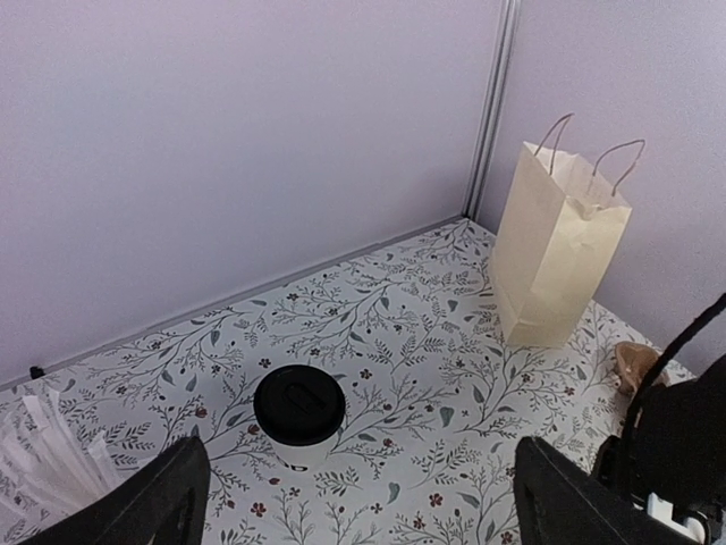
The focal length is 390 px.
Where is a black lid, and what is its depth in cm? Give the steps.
Position in the image: (298, 397)
Edge pixels: (254, 405), (344, 405)
Size in the image = 344 - 254 = 90 px
True size ≈ 8.5 cm
Distance from the camera = focal length · true size / size in the image = 390 · 8.5 / 90 = 36.8 cm
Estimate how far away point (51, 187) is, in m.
0.37
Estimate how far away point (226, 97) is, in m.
0.46
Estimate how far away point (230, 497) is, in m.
0.36
